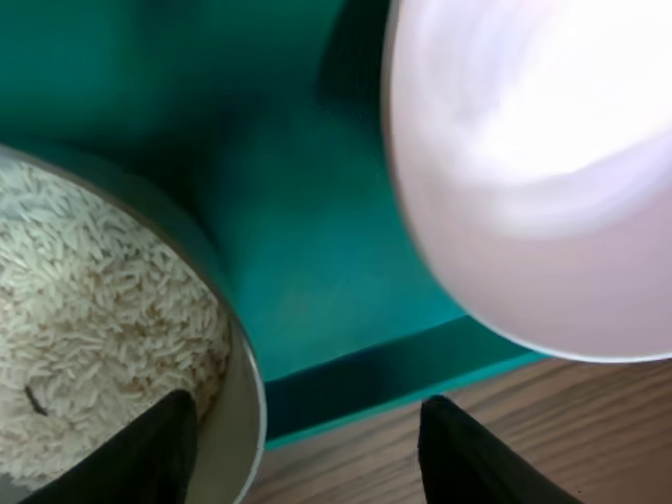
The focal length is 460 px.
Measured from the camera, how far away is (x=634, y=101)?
12.5cm

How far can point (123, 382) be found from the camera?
12.6 cm

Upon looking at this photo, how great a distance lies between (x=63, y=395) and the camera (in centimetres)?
12.3

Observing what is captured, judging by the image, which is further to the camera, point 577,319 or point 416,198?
point 577,319

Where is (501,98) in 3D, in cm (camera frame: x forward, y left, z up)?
(12.1, -4.3, 4.0)

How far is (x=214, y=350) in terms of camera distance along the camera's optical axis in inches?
5.16

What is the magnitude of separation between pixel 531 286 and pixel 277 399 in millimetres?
88

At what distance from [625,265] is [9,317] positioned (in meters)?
0.17

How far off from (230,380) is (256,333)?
0.071 feet

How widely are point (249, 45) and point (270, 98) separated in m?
0.01

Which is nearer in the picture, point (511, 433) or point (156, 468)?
point (156, 468)

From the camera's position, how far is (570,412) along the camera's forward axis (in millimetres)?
181

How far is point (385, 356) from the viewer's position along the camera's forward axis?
0.15 meters

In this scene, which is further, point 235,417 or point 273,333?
point 273,333

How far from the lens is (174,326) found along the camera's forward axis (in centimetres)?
12.8

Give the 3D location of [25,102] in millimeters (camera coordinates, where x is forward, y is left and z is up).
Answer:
(110, 78, 38)

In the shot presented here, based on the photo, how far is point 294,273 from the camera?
139mm
